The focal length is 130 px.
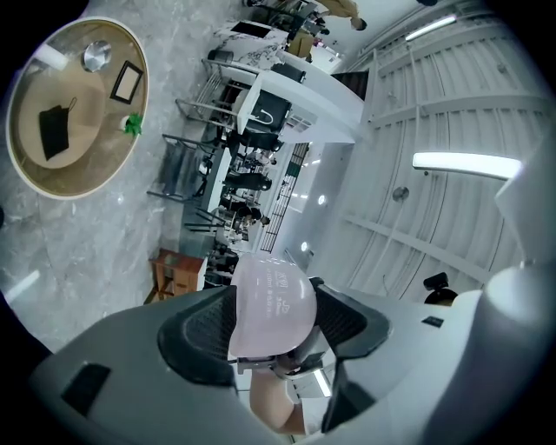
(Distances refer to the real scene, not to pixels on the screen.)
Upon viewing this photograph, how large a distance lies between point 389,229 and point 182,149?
2707 mm

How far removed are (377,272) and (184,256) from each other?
2.82 meters

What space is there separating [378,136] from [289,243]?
24.110 feet

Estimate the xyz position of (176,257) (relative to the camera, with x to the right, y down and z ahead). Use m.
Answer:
(-1.550, 0.518, 1.676)

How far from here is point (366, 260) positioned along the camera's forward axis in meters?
1.71

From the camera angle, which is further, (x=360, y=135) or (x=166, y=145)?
(x=360, y=135)

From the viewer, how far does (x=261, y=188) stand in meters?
1.91

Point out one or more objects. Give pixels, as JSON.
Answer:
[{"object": "pale pink dome", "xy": [272, 299]}]

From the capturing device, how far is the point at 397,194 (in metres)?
1.14

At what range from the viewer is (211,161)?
78.99 inches

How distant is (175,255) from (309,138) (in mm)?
5075

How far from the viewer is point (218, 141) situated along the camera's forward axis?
175.8cm

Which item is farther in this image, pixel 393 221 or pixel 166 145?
pixel 393 221

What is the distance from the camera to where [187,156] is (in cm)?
145.9

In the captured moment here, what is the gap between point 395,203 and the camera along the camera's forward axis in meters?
1.45

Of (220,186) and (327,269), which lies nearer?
(220,186)

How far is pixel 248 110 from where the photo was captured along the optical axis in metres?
1.34

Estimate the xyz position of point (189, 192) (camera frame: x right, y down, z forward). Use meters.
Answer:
(-1.101, -0.385, 1.427)
